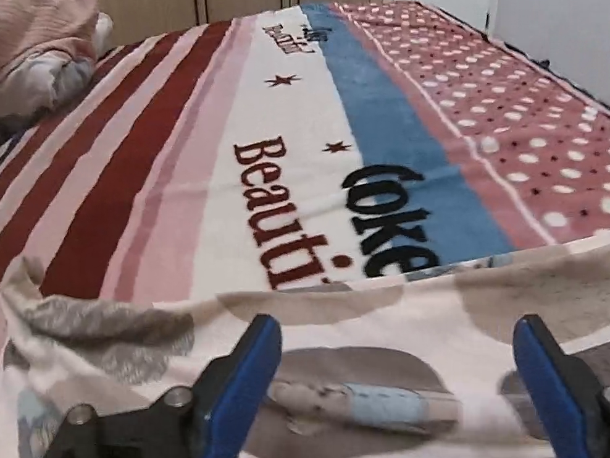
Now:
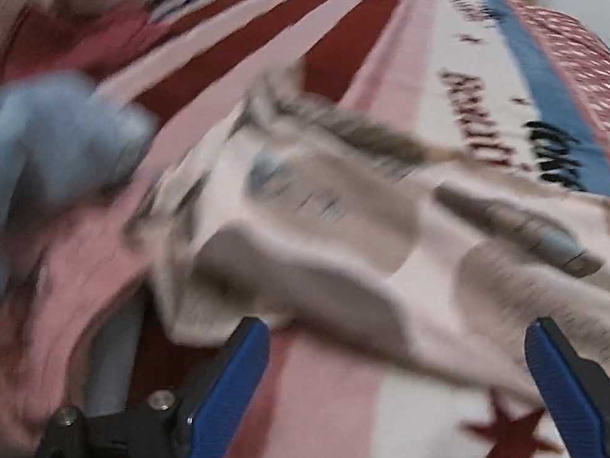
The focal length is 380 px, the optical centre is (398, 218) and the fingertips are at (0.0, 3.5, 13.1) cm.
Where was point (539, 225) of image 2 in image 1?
[346, 393]
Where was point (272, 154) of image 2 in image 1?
[33, 390]
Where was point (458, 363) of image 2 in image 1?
out of view
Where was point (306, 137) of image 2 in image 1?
[58, 353]
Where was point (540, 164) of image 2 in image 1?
[364, 243]
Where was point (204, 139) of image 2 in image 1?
out of view
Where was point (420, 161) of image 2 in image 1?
[187, 330]
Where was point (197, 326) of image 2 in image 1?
out of view
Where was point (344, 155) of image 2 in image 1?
[92, 368]
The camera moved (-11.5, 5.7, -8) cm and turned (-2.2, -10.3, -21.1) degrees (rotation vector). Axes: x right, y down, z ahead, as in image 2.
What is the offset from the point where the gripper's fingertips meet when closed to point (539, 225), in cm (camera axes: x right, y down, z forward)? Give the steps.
Same point in image 1: (346, 393)
Lens distortion: too large to triangulate
Estimated depth ≈ 24.3 cm
Right of the camera ≈ 9.5 cm
Down from the camera ≈ 0.5 cm
Offset = (right, down, depth) − fingertips = (9.5, 0.5, 24.3) − (0.0, 3.5, 13.1) = (9.5, -3.0, 11.2) cm
Is that point where the fingertips would close? no
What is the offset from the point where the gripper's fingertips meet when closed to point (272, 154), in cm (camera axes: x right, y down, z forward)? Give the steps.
Same point in image 1: (33, 390)
Lens distortion: too large to triangulate
Estimated depth ≈ 23.6 cm
Right of the camera ≈ -8.2 cm
Down from the camera ≈ -4.2 cm
Offset = (right, down, depth) − fingertips = (-8.2, -4.2, 23.6) − (0.0, 3.5, 13.1) = (-8.2, -7.7, 10.5) cm
Is that point where the fingertips would close? no
